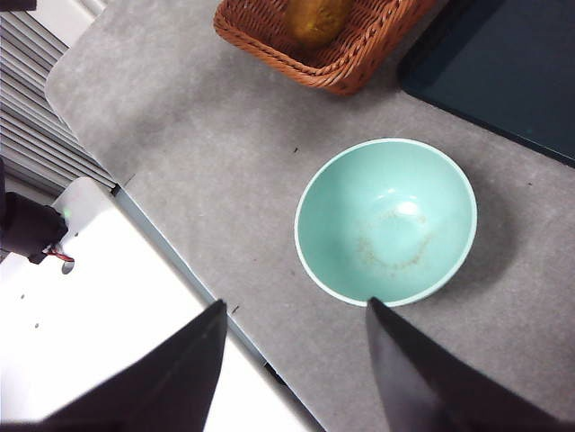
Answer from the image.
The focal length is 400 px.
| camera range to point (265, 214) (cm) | 37.3 |
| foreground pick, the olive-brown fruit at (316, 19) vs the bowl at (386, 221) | bowl |
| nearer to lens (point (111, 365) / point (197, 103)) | point (111, 365) |
